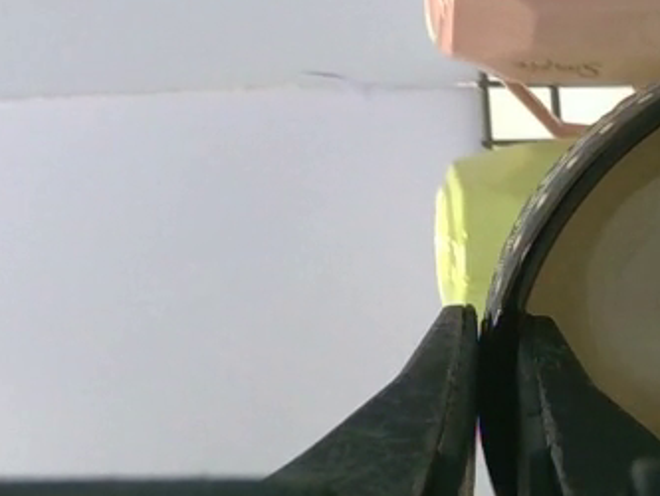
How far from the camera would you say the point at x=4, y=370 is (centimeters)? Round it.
86cm
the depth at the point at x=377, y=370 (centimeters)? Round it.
85cm
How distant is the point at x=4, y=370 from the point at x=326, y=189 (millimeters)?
333mm
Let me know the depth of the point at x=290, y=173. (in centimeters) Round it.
88cm
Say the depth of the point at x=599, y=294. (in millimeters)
146mm
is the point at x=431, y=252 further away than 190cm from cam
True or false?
false
